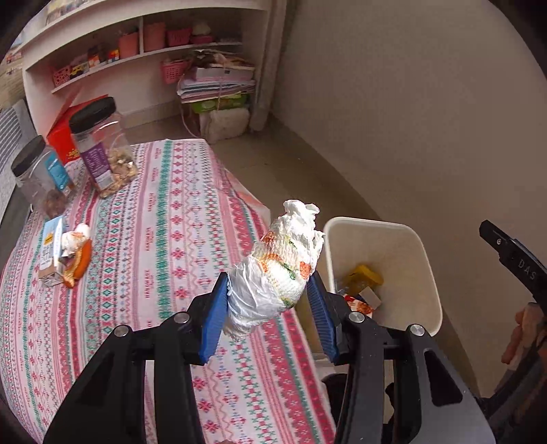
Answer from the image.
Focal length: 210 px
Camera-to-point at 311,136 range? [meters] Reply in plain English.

The depth is 0.787 metres.

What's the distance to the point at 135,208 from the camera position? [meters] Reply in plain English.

About 0.303 metres from the camera.

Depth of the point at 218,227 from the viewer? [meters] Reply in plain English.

I'd estimate 0.308 metres.

